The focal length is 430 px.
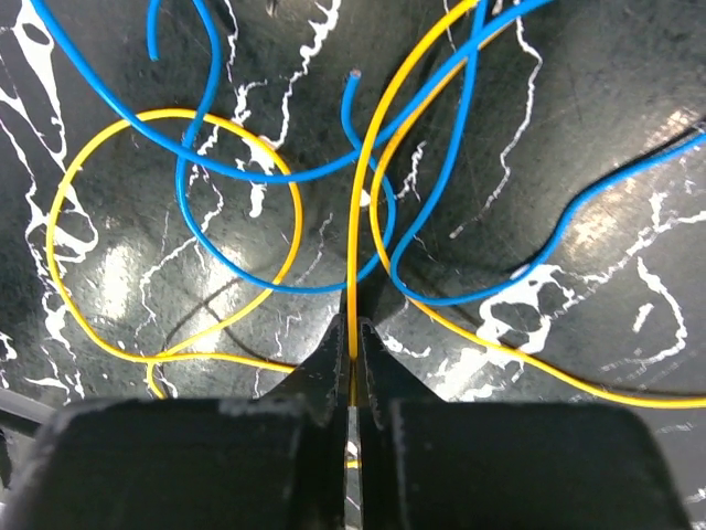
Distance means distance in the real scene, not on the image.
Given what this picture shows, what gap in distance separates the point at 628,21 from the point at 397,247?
0.242 ft

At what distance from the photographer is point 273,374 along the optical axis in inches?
6.98

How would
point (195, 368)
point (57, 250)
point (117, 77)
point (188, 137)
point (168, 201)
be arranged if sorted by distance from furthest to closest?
1. point (195, 368)
2. point (57, 250)
3. point (168, 201)
4. point (117, 77)
5. point (188, 137)

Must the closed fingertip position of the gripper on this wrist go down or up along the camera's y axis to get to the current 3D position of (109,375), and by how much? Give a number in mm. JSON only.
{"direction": "down", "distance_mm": 31}

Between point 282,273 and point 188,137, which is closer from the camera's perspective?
point 188,137

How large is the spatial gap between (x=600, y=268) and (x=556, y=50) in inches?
2.41

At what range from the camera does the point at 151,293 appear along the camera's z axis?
0.163m

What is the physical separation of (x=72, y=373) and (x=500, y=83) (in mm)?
223

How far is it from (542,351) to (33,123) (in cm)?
17.6

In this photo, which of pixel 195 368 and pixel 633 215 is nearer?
pixel 633 215

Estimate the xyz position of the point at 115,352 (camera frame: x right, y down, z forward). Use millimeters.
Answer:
(-105, 36, 186)

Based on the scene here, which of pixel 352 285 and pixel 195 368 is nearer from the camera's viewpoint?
pixel 352 285

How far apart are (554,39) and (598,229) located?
5.0cm

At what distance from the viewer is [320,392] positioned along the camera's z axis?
82 mm

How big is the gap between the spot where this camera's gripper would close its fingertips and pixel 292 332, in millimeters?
25

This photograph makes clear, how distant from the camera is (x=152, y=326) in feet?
0.572

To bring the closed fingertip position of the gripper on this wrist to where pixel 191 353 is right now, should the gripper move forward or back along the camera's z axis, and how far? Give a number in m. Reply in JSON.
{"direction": "forward", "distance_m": 0.031}

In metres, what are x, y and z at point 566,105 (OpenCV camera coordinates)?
(0.049, -0.038, 0.099)

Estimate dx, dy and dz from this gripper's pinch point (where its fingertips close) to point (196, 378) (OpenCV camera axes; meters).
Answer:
(-0.069, 0.028, 0.040)

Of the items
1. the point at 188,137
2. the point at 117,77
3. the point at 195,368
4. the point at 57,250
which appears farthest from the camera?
the point at 195,368

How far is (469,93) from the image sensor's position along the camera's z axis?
0.098 meters

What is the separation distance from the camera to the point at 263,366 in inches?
6.84

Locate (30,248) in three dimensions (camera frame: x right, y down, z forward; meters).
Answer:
(-0.124, -0.008, 0.162)

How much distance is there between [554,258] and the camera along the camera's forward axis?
0.403 feet

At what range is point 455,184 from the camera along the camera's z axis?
0.380 ft

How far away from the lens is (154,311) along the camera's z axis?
16.9 cm

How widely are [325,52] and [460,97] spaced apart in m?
0.034
